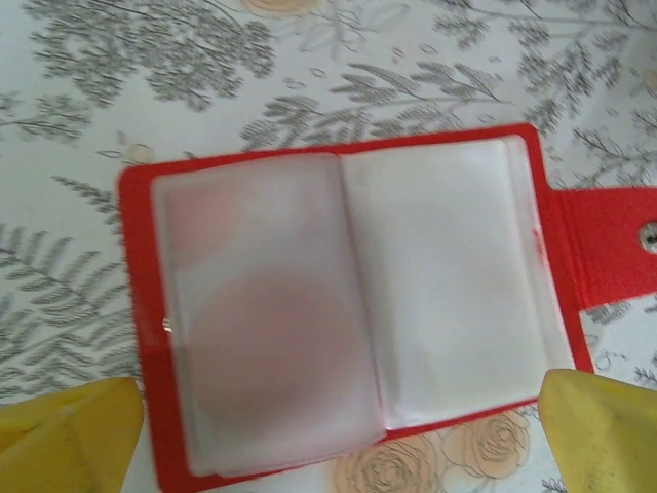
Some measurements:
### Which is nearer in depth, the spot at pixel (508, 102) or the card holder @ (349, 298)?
the card holder @ (349, 298)

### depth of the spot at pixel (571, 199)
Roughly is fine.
6 inches

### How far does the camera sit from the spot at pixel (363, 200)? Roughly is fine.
6 inches

